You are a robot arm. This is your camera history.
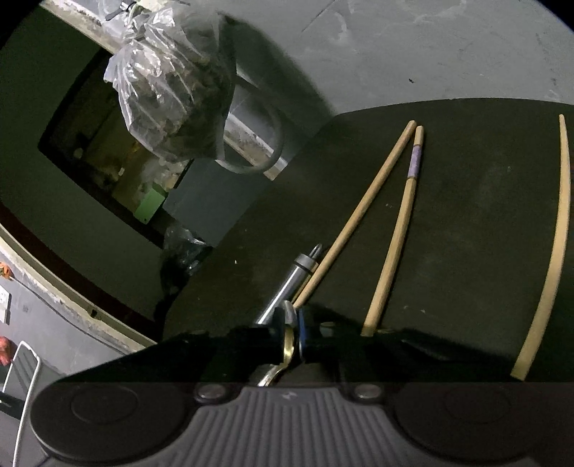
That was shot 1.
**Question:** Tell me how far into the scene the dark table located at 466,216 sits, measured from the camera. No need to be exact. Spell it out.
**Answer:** thirteen centimetres

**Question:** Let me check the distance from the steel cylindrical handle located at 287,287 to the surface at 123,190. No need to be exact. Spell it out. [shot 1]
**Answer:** one hundred ninety-two centimetres

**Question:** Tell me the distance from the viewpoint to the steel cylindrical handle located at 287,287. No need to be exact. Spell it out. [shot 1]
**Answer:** twenty centimetres

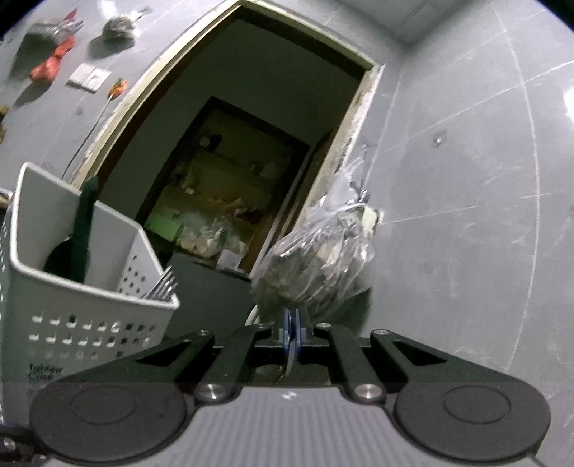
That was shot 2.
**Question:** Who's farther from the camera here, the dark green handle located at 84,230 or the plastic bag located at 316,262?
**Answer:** the plastic bag

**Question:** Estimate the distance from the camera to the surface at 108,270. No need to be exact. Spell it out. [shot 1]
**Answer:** one hundred sixty centimetres

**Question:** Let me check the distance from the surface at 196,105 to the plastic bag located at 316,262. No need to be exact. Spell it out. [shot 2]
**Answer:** one hundred ninety-five centimetres

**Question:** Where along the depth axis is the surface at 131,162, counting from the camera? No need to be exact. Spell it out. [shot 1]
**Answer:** one hundred fifty-nine centimetres

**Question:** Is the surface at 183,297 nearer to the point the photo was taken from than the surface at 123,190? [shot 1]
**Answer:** yep

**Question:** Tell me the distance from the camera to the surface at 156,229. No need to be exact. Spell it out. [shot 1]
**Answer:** one hundred seventy-seven centimetres

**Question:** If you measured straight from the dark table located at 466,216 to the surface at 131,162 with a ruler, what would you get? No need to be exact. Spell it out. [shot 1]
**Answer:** two hundred one centimetres

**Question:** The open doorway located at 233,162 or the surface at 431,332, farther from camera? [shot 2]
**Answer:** the open doorway located at 233,162

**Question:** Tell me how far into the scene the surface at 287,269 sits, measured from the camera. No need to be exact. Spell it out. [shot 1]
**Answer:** twenty-four centimetres

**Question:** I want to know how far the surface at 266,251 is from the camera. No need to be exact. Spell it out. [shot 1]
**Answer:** twenty-nine centimetres

